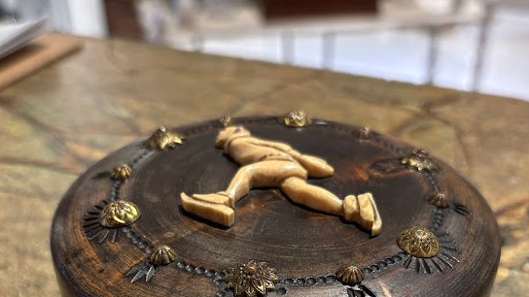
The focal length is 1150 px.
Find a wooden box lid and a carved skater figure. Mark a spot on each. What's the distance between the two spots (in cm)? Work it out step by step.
Wooden box lid: pixel (273, 264), depth ≈ 31.2 cm
Carved skater figure: pixel (280, 177), depth ≈ 34.0 cm
Gap in the image plane ≈ 2.7 cm
Depth gap = 34.0 - 31.2 = 2.8 cm
Straight-line distance = sqrt(gap in the image plane^2 + depth gap^2) = sqrt(2.7^2 + 2.8^2) = 3.9 cm
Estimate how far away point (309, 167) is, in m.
0.347
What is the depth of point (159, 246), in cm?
31.9
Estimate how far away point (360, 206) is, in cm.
32.7
